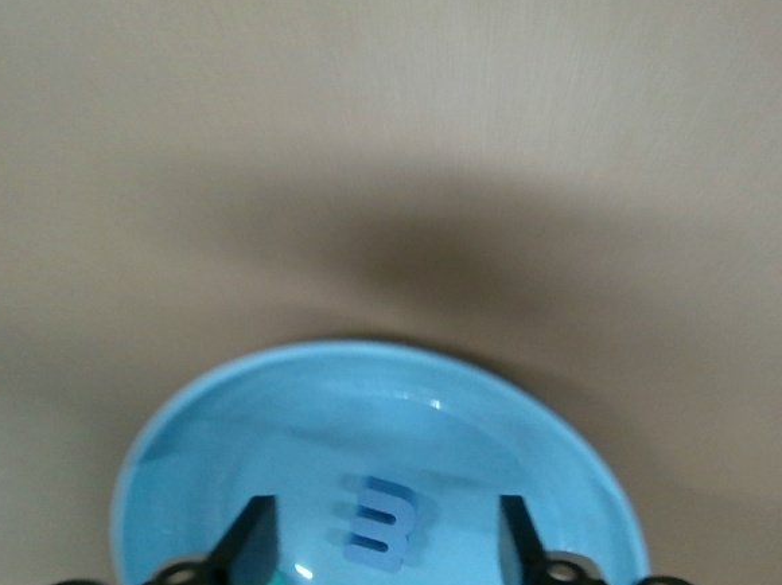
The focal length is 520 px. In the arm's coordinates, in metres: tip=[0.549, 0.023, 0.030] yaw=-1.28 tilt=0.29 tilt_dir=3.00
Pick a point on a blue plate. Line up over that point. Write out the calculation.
Blue plate: at (386, 448)
Spot straight below the gripper: (402, 459)
Offset right in the image: about -0.006 m
Offset up in the image: about 0.004 m
Image right, in the arm's axes = (cos(yaw), sin(yaw)) = (cos(-1.28), sin(-1.28)) = (0.287, -0.958)
Image up, in the arm's axes = (-sin(yaw), cos(yaw)) = (0.958, 0.287)
Move = offset right * image right + offset up * image up = -0.006 * (0.287, -0.958) + 0.004 * (0.958, 0.287) = (0.002, 0.007) m
Goal = tip + move = (0.549, 0.023) + (0.002, 0.007) = (0.551, 0.030) m
Length of the move = sqrt(0.002^2 + 0.007^2) = 0.007 m
Lined up before the move (within 0.02 m)? 0.007 < 0.02, so yes
